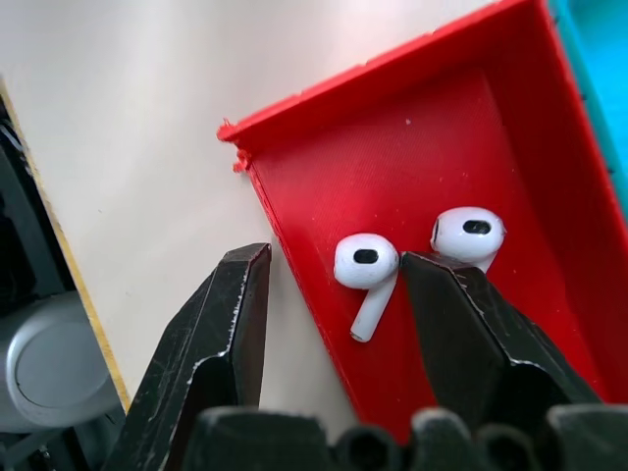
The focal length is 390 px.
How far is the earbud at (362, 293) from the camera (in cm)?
10.9
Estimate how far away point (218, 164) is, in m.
0.114
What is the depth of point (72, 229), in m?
0.118
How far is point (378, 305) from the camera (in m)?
0.105
